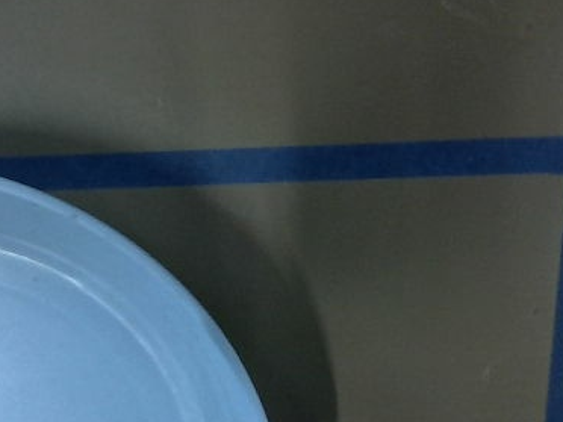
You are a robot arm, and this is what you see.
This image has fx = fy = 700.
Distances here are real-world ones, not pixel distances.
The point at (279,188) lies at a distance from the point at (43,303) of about 8 cm.
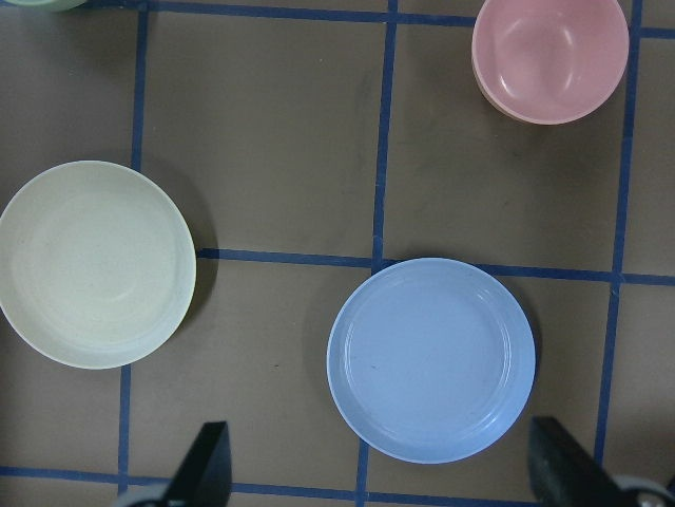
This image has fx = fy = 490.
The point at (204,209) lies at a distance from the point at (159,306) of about 11 cm.
